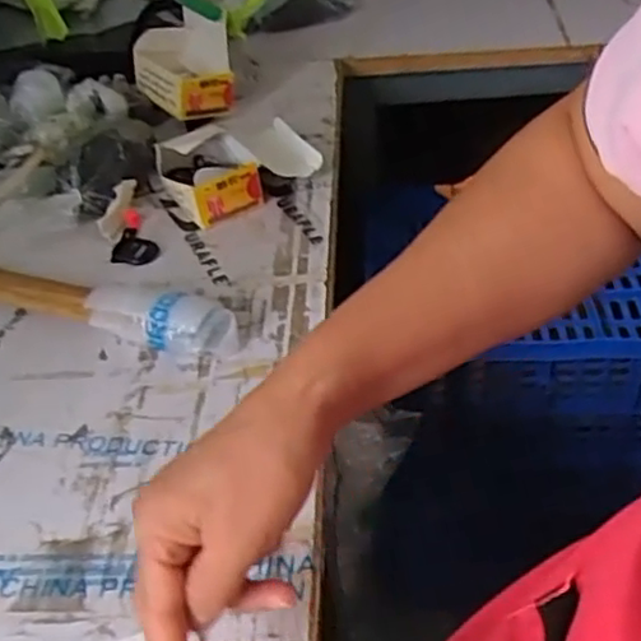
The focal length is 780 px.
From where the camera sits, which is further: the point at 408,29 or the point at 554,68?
the point at 408,29

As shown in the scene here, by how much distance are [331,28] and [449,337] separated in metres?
0.77

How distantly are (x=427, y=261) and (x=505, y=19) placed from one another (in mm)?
814

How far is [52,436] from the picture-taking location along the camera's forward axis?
1.766 ft

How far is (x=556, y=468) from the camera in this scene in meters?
0.93

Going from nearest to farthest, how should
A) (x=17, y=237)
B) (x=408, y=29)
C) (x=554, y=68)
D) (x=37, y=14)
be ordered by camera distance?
(x=17, y=237)
(x=37, y=14)
(x=554, y=68)
(x=408, y=29)

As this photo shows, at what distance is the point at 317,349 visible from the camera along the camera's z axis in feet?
1.16

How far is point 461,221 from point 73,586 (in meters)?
0.30

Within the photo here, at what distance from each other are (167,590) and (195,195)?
0.41 m

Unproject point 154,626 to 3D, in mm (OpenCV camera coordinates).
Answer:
(-73, 134, 338)

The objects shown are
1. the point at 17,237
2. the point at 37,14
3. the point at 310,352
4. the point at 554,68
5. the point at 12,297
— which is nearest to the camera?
the point at 310,352

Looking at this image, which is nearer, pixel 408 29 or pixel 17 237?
pixel 17 237

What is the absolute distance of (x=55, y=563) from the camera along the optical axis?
0.46m

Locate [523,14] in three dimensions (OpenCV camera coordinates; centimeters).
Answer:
(27.9, -42.1, 107.3)

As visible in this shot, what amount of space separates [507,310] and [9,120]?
0.61 metres

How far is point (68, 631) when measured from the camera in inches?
16.96

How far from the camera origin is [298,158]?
740mm

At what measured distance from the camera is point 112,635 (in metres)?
0.43

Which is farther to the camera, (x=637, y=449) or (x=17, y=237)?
(x=637, y=449)

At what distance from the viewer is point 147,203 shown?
2.429 ft

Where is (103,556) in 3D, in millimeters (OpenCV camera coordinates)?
(-130, 141, 463)

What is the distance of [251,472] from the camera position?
1.082 feet

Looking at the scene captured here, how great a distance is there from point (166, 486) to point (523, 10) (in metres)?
0.95
